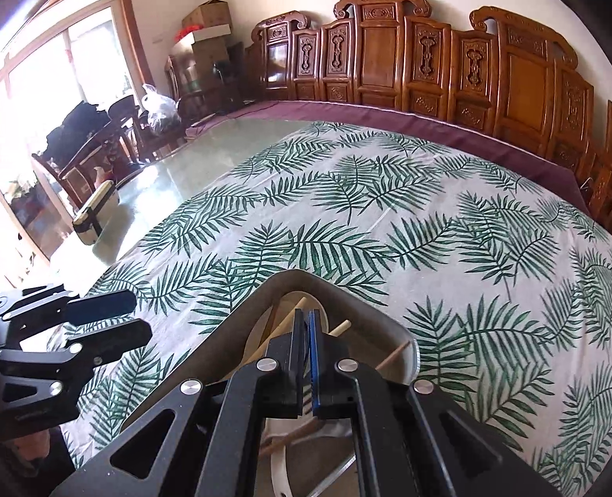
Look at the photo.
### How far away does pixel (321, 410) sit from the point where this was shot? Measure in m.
Maybe 0.065 m.

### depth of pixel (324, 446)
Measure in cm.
The camera is 12.9 cm from pixel (324, 446).

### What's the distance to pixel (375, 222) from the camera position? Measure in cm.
It's roughly 27.8 cm from the lens.

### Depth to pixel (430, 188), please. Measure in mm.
I'd estimate 308 mm.

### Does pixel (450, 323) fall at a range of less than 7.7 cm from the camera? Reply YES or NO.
NO

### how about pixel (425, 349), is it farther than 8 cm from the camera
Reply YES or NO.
YES

